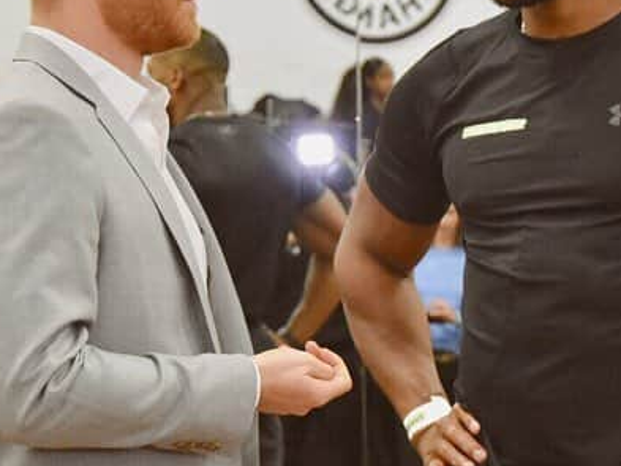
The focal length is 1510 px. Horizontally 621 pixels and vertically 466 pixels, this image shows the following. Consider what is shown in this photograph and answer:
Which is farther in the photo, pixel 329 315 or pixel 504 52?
pixel 329 315

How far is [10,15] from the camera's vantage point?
148 inches

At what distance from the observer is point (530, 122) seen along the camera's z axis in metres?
1.70

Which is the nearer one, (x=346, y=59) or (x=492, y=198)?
(x=492, y=198)

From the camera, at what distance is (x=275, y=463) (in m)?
2.88

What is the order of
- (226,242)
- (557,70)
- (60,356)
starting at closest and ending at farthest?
(60,356), (557,70), (226,242)

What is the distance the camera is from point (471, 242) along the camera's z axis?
1.79 m

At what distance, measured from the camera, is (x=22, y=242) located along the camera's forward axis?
131 cm

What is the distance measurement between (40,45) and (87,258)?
0.23m

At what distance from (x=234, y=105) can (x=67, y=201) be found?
2.36 metres

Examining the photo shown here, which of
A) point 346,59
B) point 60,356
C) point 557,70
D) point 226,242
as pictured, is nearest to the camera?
point 60,356

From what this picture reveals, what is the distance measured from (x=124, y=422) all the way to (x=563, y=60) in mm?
692

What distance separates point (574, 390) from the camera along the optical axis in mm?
1641

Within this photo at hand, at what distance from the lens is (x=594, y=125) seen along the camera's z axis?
5.41 ft

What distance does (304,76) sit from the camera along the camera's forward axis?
12.1 feet

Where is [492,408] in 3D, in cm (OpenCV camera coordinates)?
(21, 20, 172)

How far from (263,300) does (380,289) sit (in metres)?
0.90

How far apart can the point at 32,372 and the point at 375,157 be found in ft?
2.59

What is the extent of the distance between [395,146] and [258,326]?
104 centimetres

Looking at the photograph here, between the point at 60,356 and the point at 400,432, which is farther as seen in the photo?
the point at 400,432

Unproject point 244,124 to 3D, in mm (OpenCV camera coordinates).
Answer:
(-128, -212, 2948)

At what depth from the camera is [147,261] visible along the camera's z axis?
139 centimetres

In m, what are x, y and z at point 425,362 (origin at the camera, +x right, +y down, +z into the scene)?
(0.15, 0.17, 2.02)
